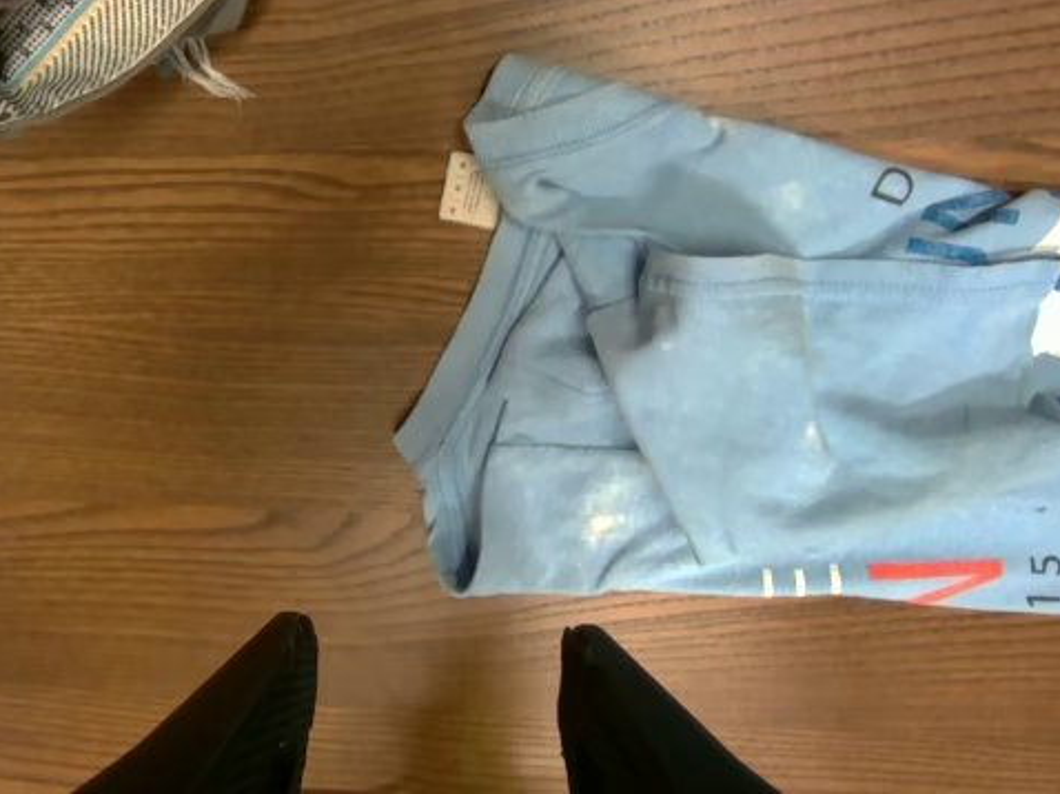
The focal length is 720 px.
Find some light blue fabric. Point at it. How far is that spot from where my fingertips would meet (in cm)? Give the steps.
Where the fingertips would meet: at (434, 651), depth ≈ 9.5 cm
Light blue fabric: at (786, 393), depth ≈ 30.0 cm
Forward = object depth - fingertip depth = 30.0 - 9.5 = 20.5 cm
Right of the fingertips ≈ 14.5 cm
Down from the fingertips ≈ -3.5 cm
Distance = √(forward² + right² + down²) = √(20.5² + 14.5² + (-3.5)²) = 25.4 cm
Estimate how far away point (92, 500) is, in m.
0.354
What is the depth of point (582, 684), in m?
0.082
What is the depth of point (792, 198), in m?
0.272
